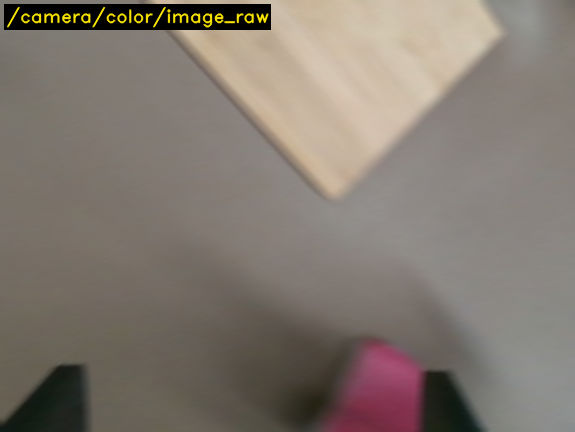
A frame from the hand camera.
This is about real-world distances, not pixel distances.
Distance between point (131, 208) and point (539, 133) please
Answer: I get 434mm.
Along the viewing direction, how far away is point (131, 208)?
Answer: It's 506mm away.
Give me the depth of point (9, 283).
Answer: 492mm, roughly.
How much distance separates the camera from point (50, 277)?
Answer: Its depth is about 501mm.
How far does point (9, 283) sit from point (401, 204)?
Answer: I'd say 375mm.
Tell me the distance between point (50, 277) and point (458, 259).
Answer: I get 413mm.
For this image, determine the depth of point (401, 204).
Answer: Its depth is about 583mm.
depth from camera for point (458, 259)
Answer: Point (458, 259) sits about 622mm away.
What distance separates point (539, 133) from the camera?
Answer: Around 610mm.
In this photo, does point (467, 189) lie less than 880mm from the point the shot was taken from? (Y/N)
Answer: Y.
